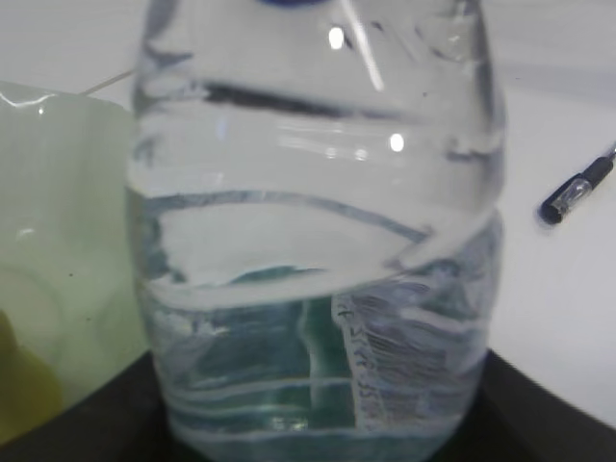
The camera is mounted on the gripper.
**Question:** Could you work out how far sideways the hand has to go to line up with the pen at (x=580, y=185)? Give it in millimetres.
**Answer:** right by 141 millimetres

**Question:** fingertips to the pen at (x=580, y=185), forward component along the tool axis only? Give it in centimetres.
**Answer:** approximately 14.2 centimetres

